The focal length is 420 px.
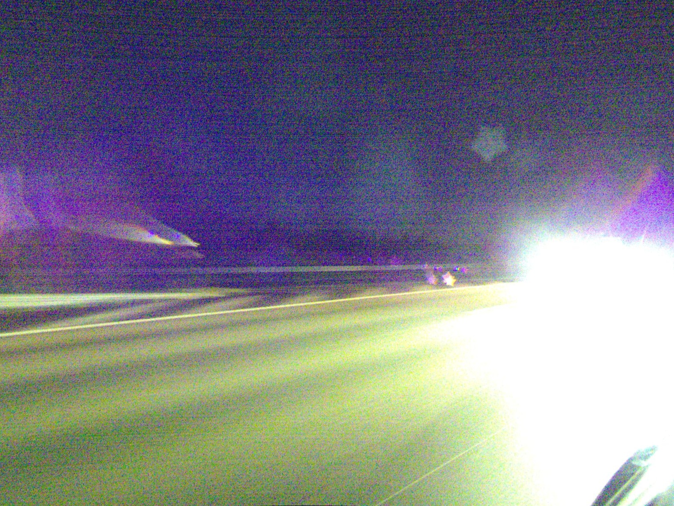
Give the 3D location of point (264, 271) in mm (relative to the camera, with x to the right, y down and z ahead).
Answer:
(-4218, 1018, 24037)

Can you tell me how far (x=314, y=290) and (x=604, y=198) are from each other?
6567 cm

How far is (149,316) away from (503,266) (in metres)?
35.9

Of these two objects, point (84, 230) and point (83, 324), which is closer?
point (83, 324)

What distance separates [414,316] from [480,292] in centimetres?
684

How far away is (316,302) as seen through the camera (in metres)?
12.5

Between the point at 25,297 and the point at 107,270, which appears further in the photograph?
the point at 107,270

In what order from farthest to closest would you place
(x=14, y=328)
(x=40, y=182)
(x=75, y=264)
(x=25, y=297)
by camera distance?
(x=75, y=264) → (x=40, y=182) → (x=25, y=297) → (x=14, y=328)

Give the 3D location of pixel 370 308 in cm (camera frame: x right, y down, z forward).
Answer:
(86, 141, 1109)

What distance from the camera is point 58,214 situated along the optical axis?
847 inches

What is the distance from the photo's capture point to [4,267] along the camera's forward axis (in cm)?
1954

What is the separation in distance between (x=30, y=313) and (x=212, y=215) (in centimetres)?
1641

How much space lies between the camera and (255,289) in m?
16.5

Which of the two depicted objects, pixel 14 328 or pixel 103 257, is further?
pixel 103 257

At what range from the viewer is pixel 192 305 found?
37.3ft

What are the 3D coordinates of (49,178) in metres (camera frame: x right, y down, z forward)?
(-8.71, -2.14, 12.02)

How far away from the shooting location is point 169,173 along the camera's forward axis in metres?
25.9

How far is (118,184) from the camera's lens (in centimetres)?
2362

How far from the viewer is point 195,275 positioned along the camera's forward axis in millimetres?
23334

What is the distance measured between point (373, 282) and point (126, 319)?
14026 millimetres

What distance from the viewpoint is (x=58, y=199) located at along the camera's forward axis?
77.6ft

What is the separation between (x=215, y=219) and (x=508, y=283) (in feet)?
55.9

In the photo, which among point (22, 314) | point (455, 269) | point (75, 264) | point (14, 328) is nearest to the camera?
point (14, 328)
